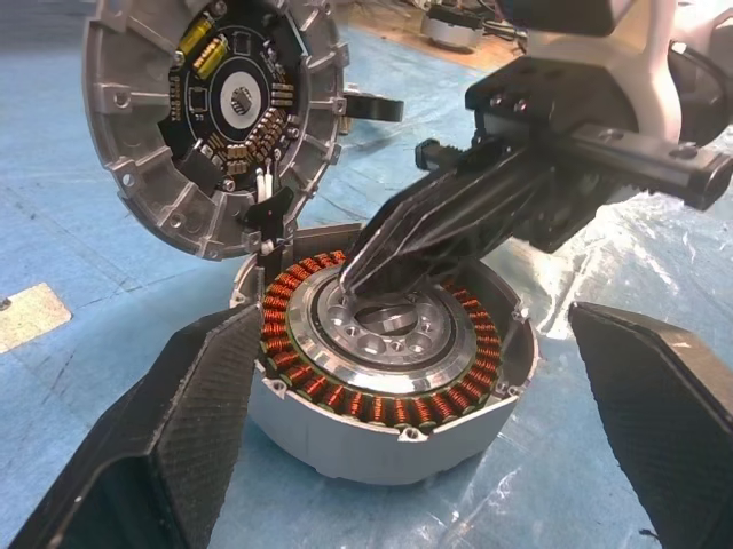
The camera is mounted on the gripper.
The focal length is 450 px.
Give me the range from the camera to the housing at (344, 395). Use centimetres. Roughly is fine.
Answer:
12 cm
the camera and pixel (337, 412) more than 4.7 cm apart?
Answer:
yep
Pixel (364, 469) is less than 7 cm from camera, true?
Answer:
nope
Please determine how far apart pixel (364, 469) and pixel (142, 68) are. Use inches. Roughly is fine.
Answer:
4 in
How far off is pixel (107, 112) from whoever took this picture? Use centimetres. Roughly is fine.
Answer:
9 cm
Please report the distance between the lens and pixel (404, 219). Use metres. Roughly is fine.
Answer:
0.14 m
